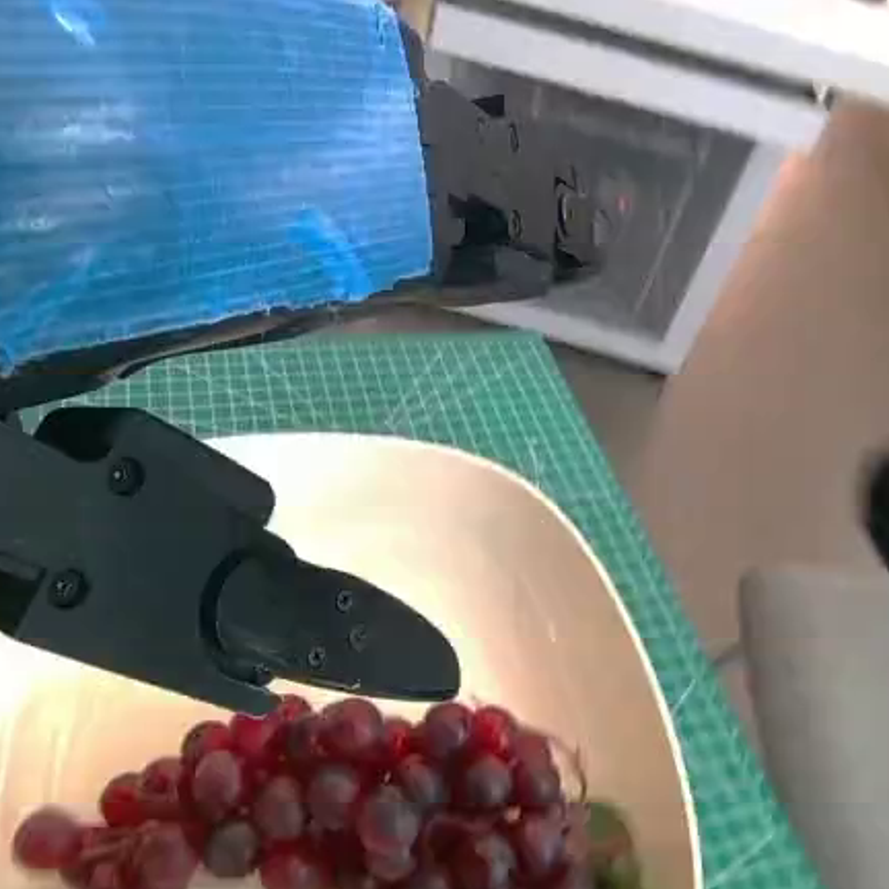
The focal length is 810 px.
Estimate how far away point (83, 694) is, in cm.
28.9
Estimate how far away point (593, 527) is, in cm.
40.3
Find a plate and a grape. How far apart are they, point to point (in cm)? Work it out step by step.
Plate: at (11, 727), depth ≈ 26.1 cm
Grape: at (46, 840), depth ≈ 24.6 cm
Gap across the image ≈ 3.5 cm
Depth gap = 26.1 - 24.6 = 1.5 cm
Straight-line distance = sqrt(gap across the image^2 + depth gap^2) = sqrt(3.5^2 + 1.5^2) = 3.8 cm
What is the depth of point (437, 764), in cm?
25.3
